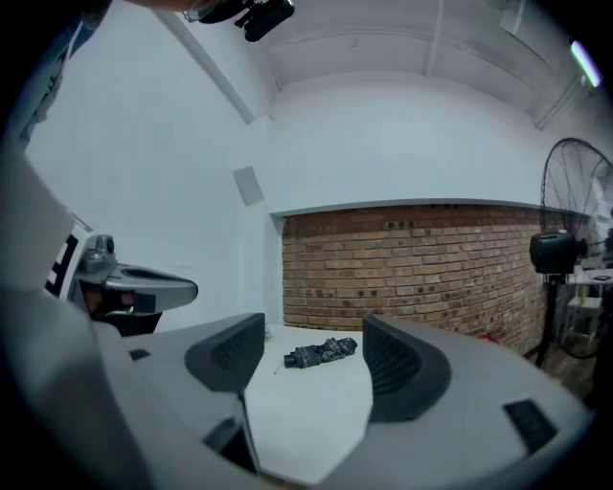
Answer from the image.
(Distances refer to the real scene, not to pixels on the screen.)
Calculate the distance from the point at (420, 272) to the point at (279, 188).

It's about 103.8cm.

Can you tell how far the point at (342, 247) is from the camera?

Around 89.2cm.

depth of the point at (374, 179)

Around 76.2cm.

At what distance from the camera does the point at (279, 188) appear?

Looks like 91.0cm.

